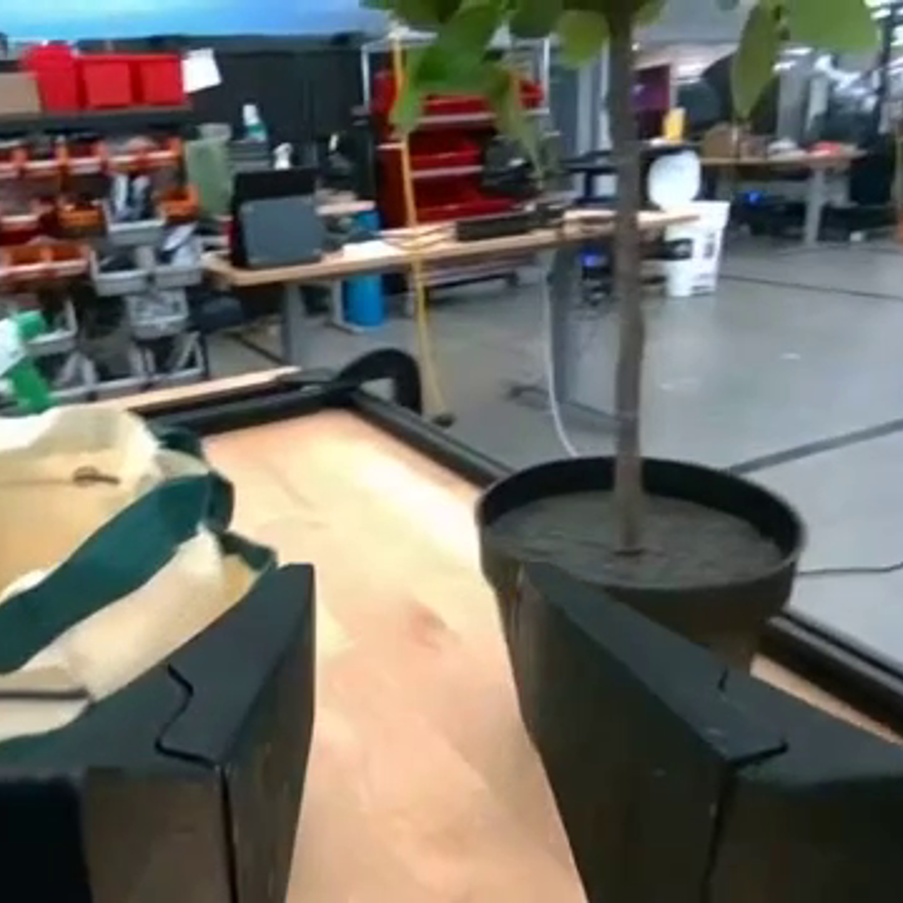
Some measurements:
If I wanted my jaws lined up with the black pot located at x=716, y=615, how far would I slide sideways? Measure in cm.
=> right by 11.6
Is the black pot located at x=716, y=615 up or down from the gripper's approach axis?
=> down
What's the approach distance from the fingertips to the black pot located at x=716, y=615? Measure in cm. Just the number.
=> 13.9
